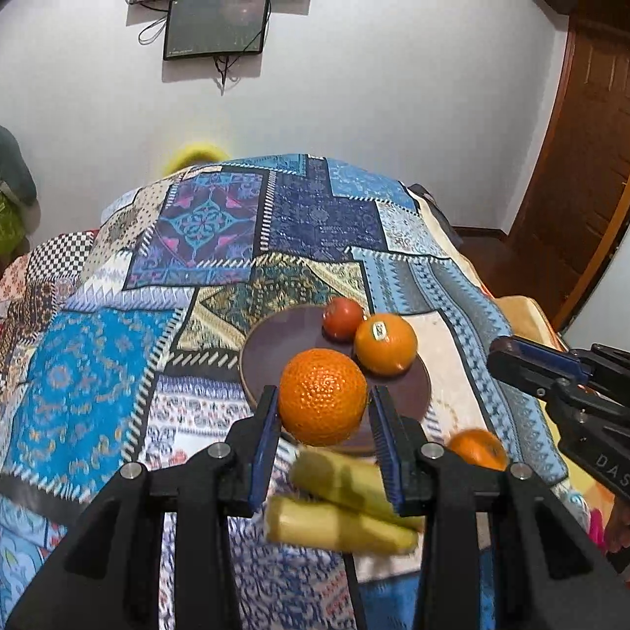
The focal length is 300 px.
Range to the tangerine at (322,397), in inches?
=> Maybe 3.9 inches.
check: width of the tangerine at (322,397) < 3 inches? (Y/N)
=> Y
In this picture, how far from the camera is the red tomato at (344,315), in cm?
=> It's about 32.6 centimetres away.
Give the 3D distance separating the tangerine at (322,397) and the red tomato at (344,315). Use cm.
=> I'd say 23.1 centimetres.
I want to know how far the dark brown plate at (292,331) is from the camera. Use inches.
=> The camera is 13.2 inches from the dark brown plate at (292,331).
